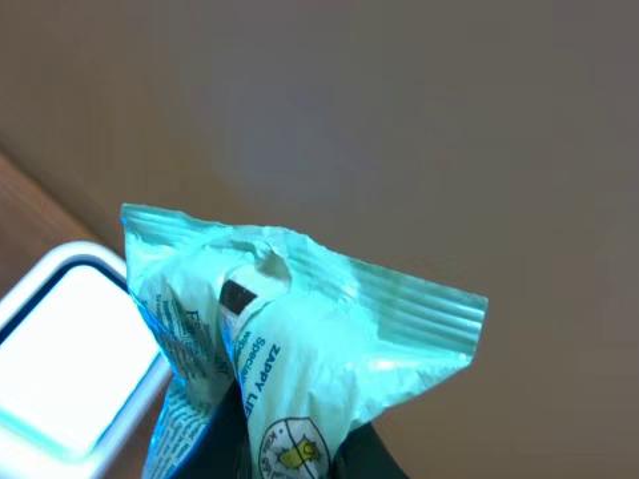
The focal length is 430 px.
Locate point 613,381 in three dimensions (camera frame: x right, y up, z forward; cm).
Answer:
(19.5, -9.4, 29.7)

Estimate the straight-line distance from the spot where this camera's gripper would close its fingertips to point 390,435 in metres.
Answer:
0.342

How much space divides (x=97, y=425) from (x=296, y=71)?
0.690 ft

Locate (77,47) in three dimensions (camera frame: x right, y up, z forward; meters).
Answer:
(-0.139, 0.111, 0.239)

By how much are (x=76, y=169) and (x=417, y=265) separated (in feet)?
0.807

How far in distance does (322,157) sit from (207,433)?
197 millimetres

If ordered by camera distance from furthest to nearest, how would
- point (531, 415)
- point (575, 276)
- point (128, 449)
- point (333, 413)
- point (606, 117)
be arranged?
1. point (531, 415)
2. point (128, 449)
3. point (575, 276)
4. point (606, 117)
5. point (333, 413)

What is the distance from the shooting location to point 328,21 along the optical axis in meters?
0.201

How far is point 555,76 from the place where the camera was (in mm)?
198

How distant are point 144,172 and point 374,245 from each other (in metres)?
0.161

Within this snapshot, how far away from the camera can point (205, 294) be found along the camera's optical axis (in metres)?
0.087

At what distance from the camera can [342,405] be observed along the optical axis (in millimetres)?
69

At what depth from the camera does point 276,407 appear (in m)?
0.070

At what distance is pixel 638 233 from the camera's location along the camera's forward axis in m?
0.233

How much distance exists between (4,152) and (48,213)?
0.054m

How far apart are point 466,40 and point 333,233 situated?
0.429ft

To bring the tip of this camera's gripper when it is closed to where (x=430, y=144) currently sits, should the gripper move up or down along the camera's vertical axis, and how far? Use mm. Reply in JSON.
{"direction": "up", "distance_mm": 84}

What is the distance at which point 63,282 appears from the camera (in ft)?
0.718

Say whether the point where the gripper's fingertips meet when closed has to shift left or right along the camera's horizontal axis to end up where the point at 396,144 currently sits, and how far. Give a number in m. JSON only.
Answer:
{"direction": "right", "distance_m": 0.047}

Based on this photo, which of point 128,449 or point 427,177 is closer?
point 427,177

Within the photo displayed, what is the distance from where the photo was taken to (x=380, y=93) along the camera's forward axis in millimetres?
218

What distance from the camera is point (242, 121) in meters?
0.245

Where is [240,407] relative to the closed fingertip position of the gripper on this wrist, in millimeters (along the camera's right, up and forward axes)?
(-8, 6, -21)

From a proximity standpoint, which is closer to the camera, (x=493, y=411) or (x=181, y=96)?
(x=181, y=96)

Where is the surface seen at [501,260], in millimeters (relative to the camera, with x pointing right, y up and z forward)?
(107, -12, 262)

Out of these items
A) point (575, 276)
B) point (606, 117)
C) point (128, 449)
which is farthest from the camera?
point (128, 449)
